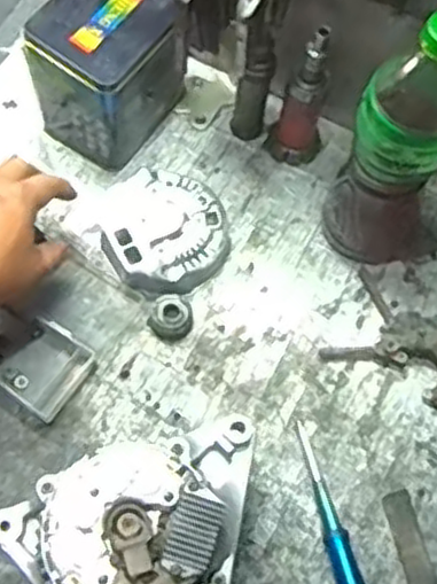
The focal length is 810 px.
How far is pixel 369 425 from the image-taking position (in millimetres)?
695

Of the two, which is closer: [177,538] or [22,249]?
[177,538]

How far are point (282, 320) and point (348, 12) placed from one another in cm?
26.9

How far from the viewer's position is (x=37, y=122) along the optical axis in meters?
0.806

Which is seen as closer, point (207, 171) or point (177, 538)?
point (177, 538)

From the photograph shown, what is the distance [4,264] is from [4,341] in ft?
0.442

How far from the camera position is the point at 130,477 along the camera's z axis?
19.94 inches

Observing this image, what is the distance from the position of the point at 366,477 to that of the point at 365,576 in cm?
7.8

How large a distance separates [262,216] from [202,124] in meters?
0.118

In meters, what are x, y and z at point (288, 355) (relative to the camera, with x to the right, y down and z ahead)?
(0.061, 0.056, 0.714)

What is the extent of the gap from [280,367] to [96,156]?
0.872 ft

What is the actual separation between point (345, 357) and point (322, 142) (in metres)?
0.226

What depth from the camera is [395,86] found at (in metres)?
0.570

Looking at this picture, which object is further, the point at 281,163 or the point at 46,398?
the point at 281,163

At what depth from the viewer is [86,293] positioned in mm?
720

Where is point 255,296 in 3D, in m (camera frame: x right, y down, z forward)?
(0.033, 0.004, 0.736)

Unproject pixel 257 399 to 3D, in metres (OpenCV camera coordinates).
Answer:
(0.033, 0.093, 0.696)

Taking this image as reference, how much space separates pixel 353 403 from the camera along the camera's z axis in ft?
2.302

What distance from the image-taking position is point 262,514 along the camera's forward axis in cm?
65.8

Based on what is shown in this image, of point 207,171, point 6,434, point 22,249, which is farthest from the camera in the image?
point 207,171

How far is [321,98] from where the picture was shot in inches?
28.83

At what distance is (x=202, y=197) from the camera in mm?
738

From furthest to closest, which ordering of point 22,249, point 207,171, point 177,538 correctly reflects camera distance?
point 207,171, point 22,249, point 177,538
